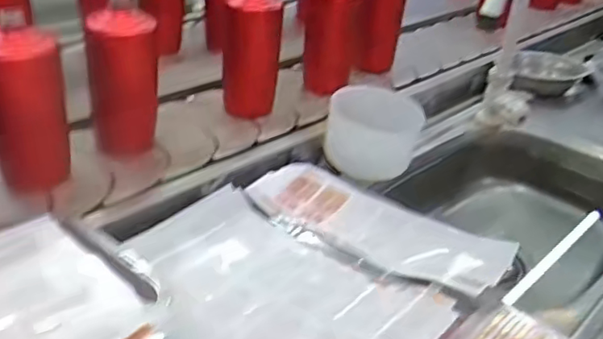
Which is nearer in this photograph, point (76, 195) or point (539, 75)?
point (76, 195)

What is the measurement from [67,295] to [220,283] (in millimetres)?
141

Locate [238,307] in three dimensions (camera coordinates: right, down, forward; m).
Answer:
(-0.058, 0.126, 0.542)

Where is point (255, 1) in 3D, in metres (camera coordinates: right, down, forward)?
(-0.063, -0.230, 0.785)

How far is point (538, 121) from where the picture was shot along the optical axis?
1089 mm

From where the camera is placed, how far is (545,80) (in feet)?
3.411

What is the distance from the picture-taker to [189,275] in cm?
56.9

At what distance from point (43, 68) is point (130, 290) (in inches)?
10.91

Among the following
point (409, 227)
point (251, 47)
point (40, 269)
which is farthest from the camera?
point (251, 47)

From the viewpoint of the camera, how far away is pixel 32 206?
627 millimetres

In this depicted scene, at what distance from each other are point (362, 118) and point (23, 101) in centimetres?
39.9

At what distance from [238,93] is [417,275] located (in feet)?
1.290

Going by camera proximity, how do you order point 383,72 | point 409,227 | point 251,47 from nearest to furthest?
point 409,227 < point 251,47 < point 383,72

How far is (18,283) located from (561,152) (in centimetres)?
74.2

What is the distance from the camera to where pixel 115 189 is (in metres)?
0.672

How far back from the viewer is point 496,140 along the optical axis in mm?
924

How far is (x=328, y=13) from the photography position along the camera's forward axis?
2.941 ft

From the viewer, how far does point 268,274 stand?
1.916 ft

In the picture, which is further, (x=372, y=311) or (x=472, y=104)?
(x=472, y=104)

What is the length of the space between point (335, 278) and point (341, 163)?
0.209 m

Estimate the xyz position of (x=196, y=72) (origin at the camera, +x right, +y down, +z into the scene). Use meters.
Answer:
(-0.202, -0.188, 1.109)

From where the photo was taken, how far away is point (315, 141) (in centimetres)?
76.3

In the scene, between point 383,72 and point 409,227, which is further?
point 383,72
